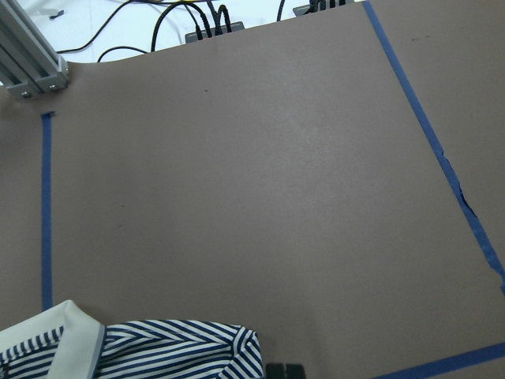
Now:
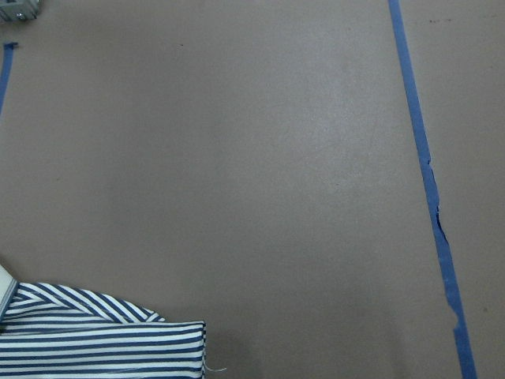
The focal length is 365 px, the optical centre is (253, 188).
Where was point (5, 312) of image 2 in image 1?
[101, 355]
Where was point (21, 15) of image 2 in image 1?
[54, 86]
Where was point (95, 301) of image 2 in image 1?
[182, 328]
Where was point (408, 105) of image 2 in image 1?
[413, 110]
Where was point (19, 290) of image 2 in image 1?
[109, 333]
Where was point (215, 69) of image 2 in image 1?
[240, 106]
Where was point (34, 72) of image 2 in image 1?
[75, 135]
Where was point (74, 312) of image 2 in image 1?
[166, 341]
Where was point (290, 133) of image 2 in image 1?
[320, 149]
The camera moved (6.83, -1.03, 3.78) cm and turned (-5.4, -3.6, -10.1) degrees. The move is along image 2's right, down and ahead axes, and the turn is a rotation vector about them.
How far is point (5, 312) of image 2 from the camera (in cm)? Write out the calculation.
Match in image 1: (101, 355)
Lens distortion: small
With the camera's turn undone = (101, 355) rotated by (5.4, 3.6, 10.1) degrees = (110, 286)
Shift in x = 110 - 5 = 105 px
Pixels from centre = 110 - 253 = -143 px
Depth = (focal length * move right - pixels from centre * move ahead) / shift = (365 * 6.83 - (-143) * 3.78) / 105 = (2492.95 - (-540.54)) / 105 = 3033.49 / 105 = 28.9 cm
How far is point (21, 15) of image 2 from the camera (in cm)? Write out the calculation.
Match in image 1: (54, 86)
Lens distortion: small
With the camera's turn undone = (54, 86) rotated by (5.4, 3.6, 10.1) degrees = (100, 20)
Shift in x = 100 - 21 = 79 px
Pixels from centre = 100 - 253 = -153 px
Depth = (focal length * move right - pixels from centre * move ahead) / shift = (365 * 6.83 - (-153) * 3.78) / 79 = (2492.95 - (-578.34)) / 79 = 3071.29 / 79 = 38.9 cm
